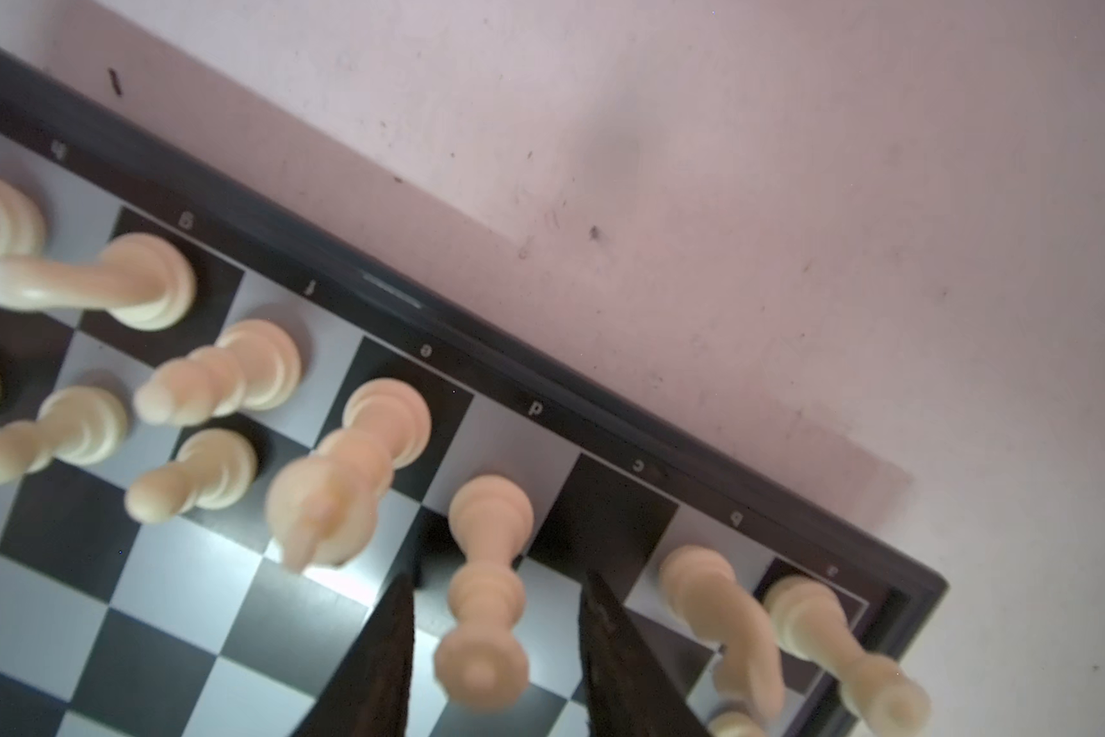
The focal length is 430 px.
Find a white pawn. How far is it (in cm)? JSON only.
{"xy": [482, 659], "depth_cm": 5.9}
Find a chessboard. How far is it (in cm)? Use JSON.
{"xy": [84, 623], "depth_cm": 10.3}
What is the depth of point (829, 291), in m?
0.116
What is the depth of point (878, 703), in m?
0.080
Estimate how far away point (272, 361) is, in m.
0.086
